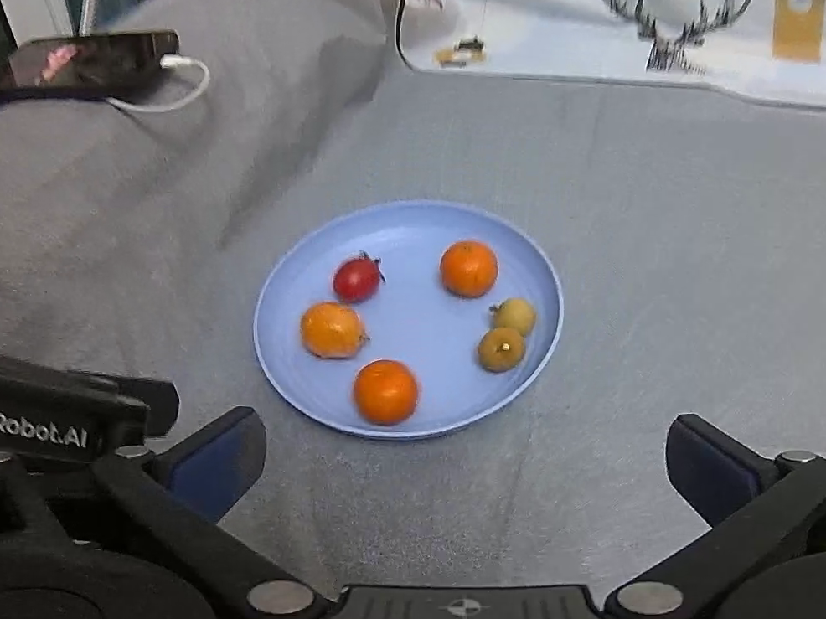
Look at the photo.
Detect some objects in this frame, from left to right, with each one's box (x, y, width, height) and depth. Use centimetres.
blue plate: [254, 201, 309, 239], 41.2 cm
orange fruit: [300, 302, 67, 57], 37.8 cm
red tomato: [333, 252, 51, 52], 41.4 cm
orange fruit: [353, 359, 66, 67], 34.4 cm
orange fruit: [440, 240, 58, 58], 41.3 cm
green olive: [492, 297, 45, 41], 38.8 cm

